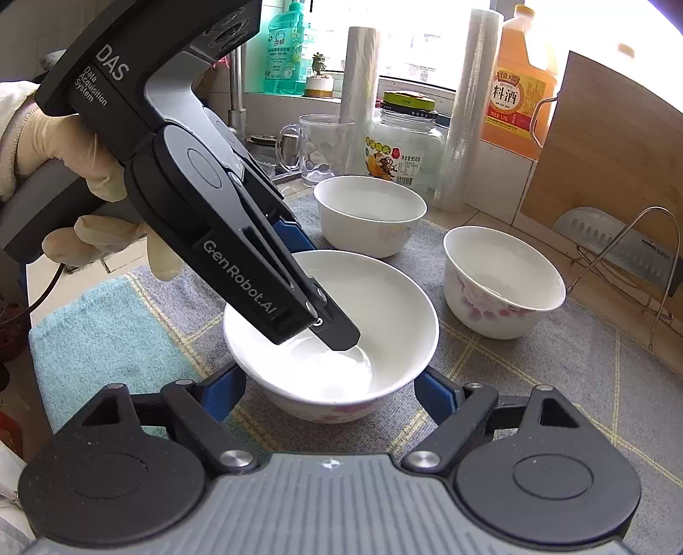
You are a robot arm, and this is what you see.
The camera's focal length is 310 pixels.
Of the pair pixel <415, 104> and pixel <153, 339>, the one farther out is pixel <415, 104>.
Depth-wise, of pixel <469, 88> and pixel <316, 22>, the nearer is pixel <469, 88>.
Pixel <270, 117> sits 63.3 cm from the camera.
